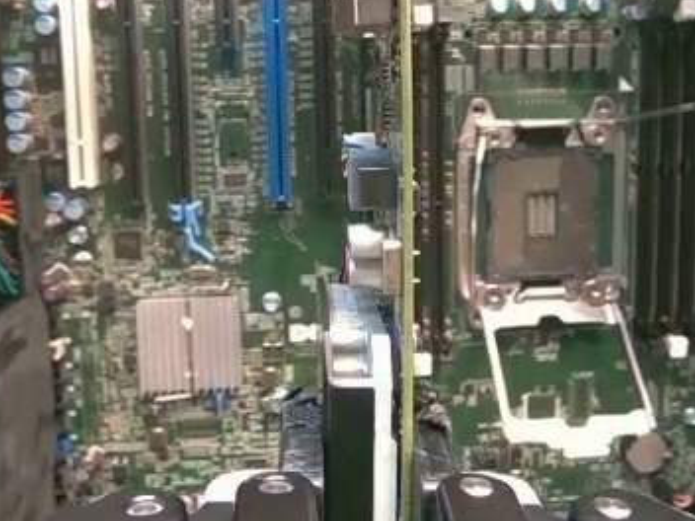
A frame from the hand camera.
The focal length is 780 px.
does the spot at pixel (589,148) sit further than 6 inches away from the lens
Yes.
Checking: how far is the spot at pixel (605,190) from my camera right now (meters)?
0.350 meters.
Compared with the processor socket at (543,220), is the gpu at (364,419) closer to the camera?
Yes.
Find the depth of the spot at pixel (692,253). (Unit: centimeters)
35.8 centimeters.
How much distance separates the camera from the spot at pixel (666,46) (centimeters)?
33.7 centimeters.
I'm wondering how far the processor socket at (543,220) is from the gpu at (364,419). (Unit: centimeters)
24.4 centimeters.
